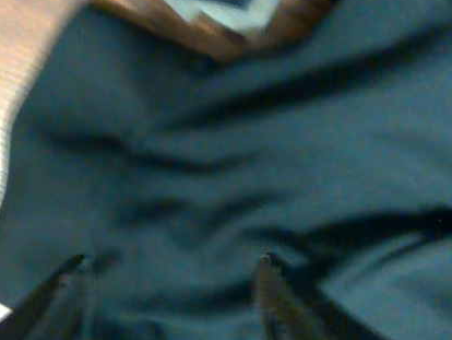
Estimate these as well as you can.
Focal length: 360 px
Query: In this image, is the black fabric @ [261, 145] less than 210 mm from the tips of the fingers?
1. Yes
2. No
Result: 1
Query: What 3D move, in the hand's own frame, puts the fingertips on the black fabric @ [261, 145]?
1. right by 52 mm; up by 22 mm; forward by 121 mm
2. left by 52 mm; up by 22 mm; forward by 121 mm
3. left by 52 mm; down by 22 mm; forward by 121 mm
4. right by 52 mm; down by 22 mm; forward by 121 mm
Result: 4
